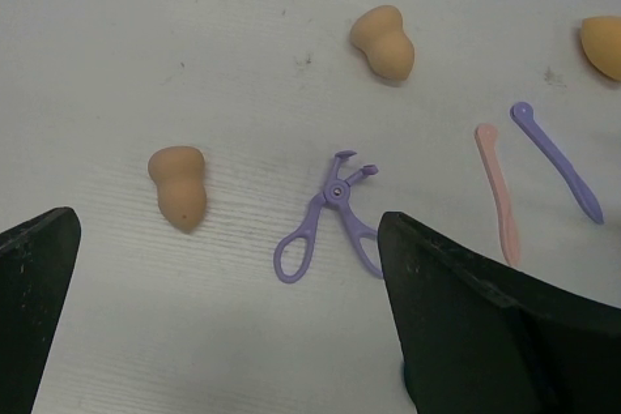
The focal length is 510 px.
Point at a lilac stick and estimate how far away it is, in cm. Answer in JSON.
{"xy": [556, 158], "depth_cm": 37.8}
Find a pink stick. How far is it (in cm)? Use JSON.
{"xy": [498, 190], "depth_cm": 37.0}
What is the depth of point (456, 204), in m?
0.369
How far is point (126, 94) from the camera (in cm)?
37.9
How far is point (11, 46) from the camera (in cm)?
38.5
